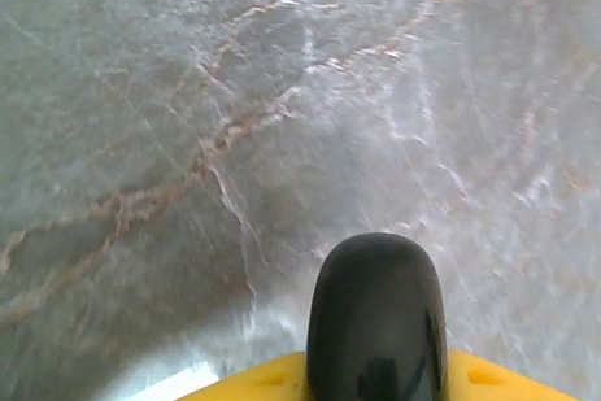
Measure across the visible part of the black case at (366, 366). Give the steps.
True size ≈ 1.9 cm
Endpoints: (305, 366), (445, 366)
Size in the image = 445 − 305 = 140 px
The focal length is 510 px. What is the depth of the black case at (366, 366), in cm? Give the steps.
Distance = focal length × true size / size in the image = 510 × 1.9 / 140 = 6.9 cm
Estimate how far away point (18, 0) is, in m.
0.075
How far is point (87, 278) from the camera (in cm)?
8.7
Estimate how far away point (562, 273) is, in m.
0.247
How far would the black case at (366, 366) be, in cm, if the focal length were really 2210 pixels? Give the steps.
Distance = focal length × true size / size in the image = 2210 × 1.9 / 140 = 30.0 cm
